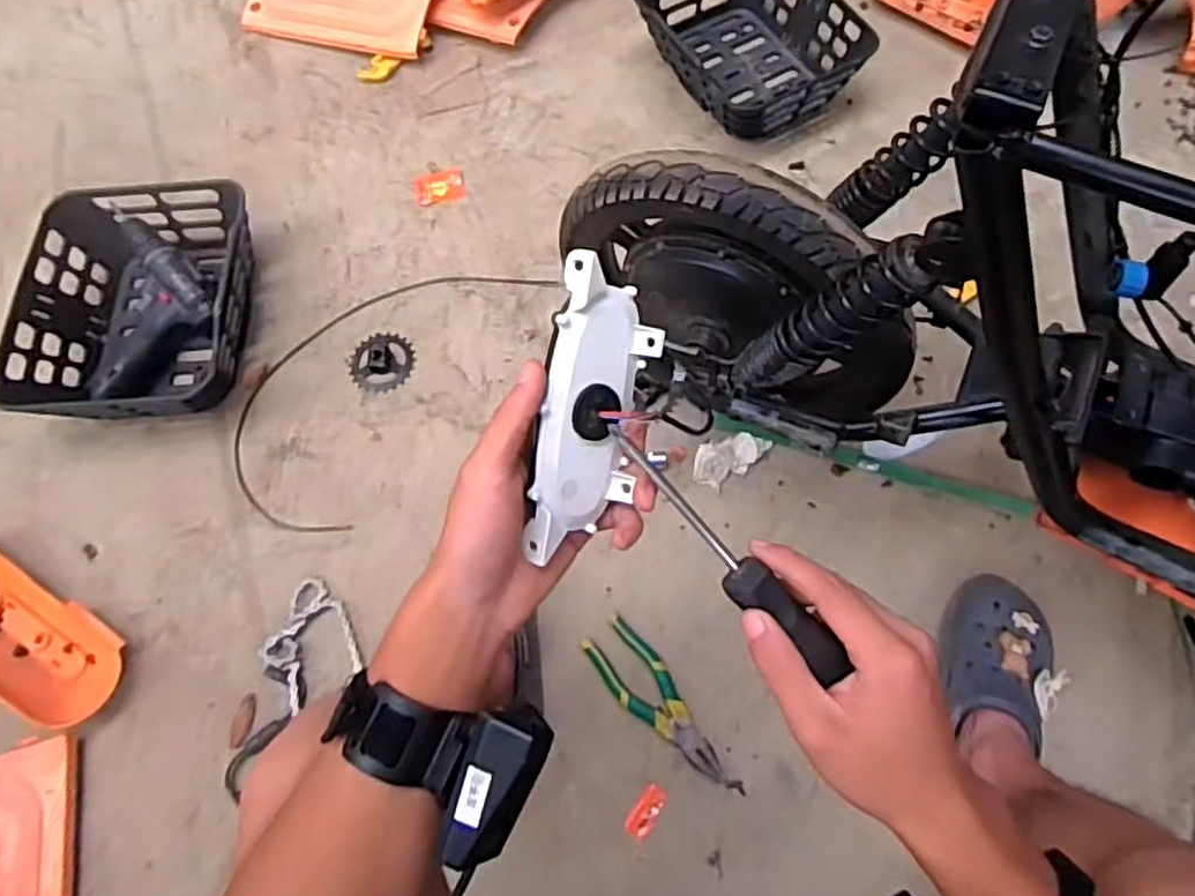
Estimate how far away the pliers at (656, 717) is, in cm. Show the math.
Opposite edges: (611, 620), (740, 792)
Actual size parallel to the image plane ≈ 23.2 cm
Apparent size = √((740 − 611)² + (792 − 620)²) = 215 px
Focal length ≈ 760 px
Distance = focal length × actual size / apparent size = 760 × 23.2 / 215 = 82.0 cm
